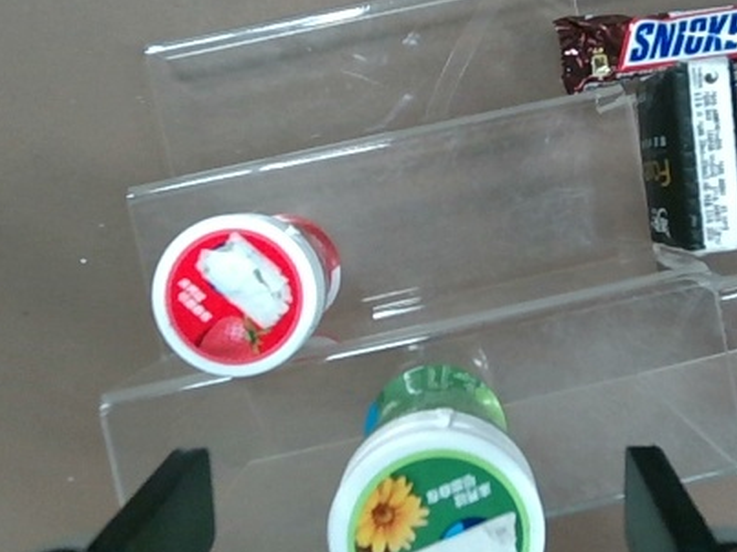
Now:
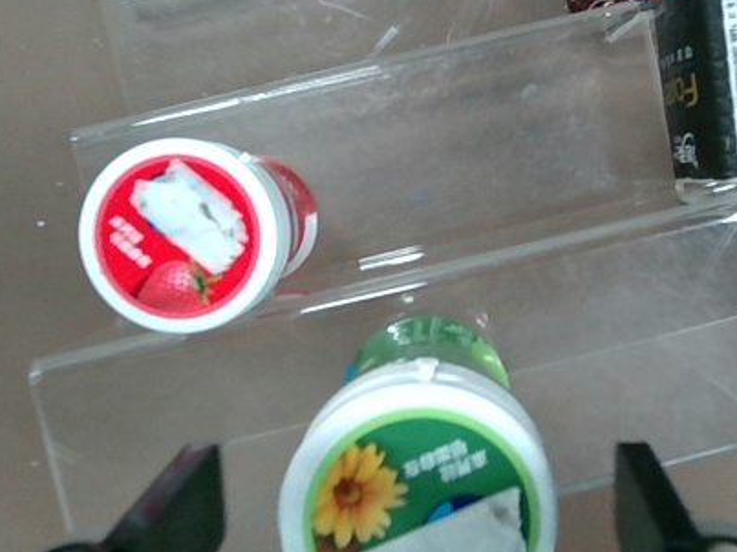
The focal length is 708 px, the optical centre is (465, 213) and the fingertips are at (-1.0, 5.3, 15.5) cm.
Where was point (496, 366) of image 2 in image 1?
[495, 409]
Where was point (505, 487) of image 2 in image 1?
[504, 512]
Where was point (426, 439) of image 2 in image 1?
[444, 474]
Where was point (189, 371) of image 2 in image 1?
[237, 406]
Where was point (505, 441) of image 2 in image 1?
[505, 476]
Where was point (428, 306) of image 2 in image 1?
[438, 353]
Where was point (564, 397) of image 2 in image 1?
[551, 434]
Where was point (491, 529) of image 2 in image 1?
[492, 544]
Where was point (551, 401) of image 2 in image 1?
[540, 437]
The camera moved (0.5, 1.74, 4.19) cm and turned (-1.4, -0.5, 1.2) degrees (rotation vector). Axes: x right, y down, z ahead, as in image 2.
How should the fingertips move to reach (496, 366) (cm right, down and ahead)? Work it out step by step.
In image 1: (495, 409)
Lens distortion: small
Corrected for the turn = (495, 409) rotated by (1.4, 0.5, -1.2) degrees = (505, 390)
Disparity in y = 390 - 366 = 24 px
Pixels from centre = 390 - 213 = 177 px
Depth = (focal length * move down - pixels from centre * move ahead) / disparity = (708 * 1.74 - 177 * 4.19) / 24 = (1231.92 - 741.63) / 24 = 490.29 / 24 = 20.4 cm
Right of the camera = (x - centre x) * depth / focal length = (496 - 465) * 20.4 / 708 = 0.9 cm
Down from the camera = (y - centre y) * depth / focal length = (366 - 213) * 20.4 / 708 = 4.4 cm
From the fingertips = (right, down, depth) - fingertips = (0.9, 4.4, 20.4) - (-1.0, 5.3, 15.5) = (1.9, -0.9, 4.9) cm
Would the fingertips close on that exact spot? no
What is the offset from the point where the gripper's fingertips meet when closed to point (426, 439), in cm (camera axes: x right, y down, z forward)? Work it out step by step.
In image 1: (444, 474)
Lens distortion: small
Corrected for the turn = (444, 474) rotated by (1.4, 0.5, -1.2) degrees = (456, 455)
Disparity in x = 456 - 426 = 30 px
Pixels from centre = 456 - 465 = -9 px
Depth = (focal length * move right - pixels from centre * move ahead) / disparity = (708 * 0.5 - (-9) * 4.19) / 30 = (354 - (-37.71)) / 30 = 391.71 / 30 = 13.1 cm
Right of the camera = (x - centre x) * depth / focal length = (426 - 465) * 13.1 / 708 = -0.7 cm
Down from the camera = (y - centre y) * depth / focal length = (439 - 213) * 13.1 / 708 = 4.2 cm
From the fingertips = (right, down, depth) - fingertips = (-0.7, 4.2, 13.1) - (-1.0, 5.3, 15.5) = (0.3, -1.1, -2.4) cm
Would the fingertips close on that exact spot? maybe
